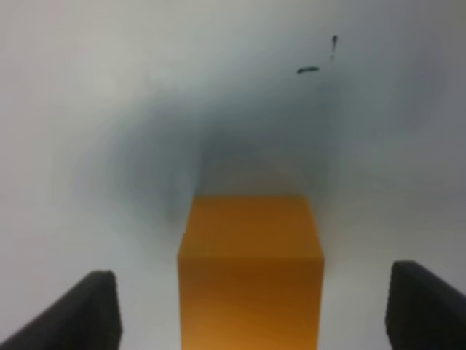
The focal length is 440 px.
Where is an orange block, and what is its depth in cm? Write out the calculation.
Pixel: (251, 257)
Edges: (178, 273), (322, 273)
Apparent span = 322 - 178 = 144 px
Real span ≈ 3.9 cm
Depth = focal length × real span / apparent span = 440 × 3.9 / 144 = 11.9 cm
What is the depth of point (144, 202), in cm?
15.4
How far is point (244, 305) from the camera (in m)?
0.12
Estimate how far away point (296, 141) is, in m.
0.15
